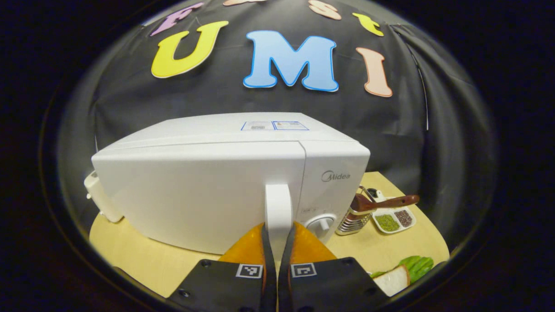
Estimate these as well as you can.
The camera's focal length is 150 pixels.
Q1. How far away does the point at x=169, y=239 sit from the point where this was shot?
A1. It's about 17.6 cm away.

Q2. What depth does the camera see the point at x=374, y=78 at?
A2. About 45.6 cm.

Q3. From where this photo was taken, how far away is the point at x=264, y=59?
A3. 42.3 cm from the camera.

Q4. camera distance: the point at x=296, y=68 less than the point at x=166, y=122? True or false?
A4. False

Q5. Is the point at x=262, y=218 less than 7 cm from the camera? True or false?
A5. False

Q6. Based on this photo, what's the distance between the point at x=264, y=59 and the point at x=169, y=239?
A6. Best guess: 65.0 cm.

